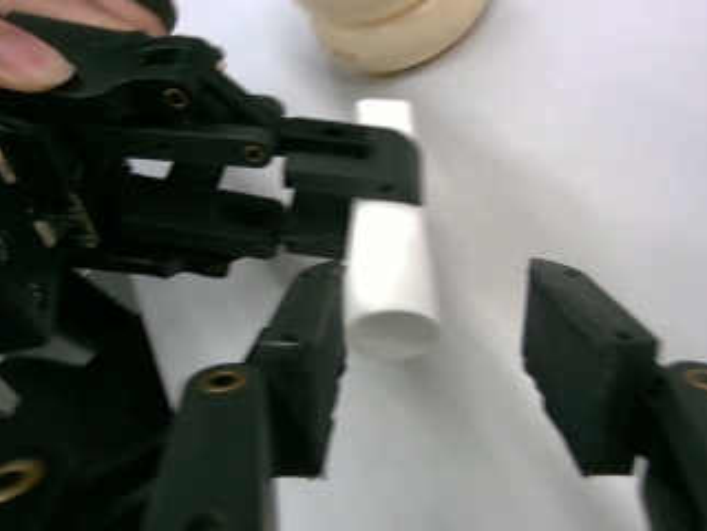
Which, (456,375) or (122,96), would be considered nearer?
(122,96)

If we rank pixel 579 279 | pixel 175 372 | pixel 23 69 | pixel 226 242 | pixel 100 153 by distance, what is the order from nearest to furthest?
pixel 579 279 < pixel 23 69 < pixel 100 153 < pixel 226 242 < pixel 175 372

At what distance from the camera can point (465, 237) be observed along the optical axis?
197 millimetres

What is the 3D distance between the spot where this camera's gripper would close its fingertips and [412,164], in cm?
5.5

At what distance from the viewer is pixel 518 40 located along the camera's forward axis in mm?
230

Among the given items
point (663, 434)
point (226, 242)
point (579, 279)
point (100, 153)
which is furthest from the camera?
point (226, 242)

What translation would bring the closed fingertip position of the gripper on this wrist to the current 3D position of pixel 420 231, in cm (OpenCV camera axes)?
(0.2, -1.7, 3.4)

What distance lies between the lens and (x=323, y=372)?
0.077 metres

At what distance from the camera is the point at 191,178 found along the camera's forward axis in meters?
0.173

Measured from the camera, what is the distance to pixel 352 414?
18.5cm

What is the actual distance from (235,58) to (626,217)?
272mm

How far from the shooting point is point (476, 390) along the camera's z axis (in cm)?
16.9

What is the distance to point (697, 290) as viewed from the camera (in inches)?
5.91

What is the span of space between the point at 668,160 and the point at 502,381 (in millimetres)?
106

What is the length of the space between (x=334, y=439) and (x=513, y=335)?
78 mm

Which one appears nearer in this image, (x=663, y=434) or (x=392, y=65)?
(x=663, y=434)

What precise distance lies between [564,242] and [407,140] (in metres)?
0.074

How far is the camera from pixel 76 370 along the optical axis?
367 millimetres

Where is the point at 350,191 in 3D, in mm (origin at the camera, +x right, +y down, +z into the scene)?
(-1, -23, 147)

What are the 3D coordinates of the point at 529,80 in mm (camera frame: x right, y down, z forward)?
(82, -86, 217)

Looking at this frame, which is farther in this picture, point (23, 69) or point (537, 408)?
point (537, 408)

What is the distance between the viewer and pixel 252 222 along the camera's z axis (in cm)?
17.0

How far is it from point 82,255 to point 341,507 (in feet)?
0.407

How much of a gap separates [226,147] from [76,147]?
41 mm

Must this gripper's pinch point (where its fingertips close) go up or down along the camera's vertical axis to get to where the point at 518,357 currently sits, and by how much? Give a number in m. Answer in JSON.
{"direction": "down", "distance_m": 0.026}

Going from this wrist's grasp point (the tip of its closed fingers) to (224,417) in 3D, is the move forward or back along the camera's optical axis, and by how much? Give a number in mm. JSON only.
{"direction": "back", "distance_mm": 49}

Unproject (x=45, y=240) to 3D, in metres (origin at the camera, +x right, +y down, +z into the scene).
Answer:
(-0.096, -0.008, 0.158)
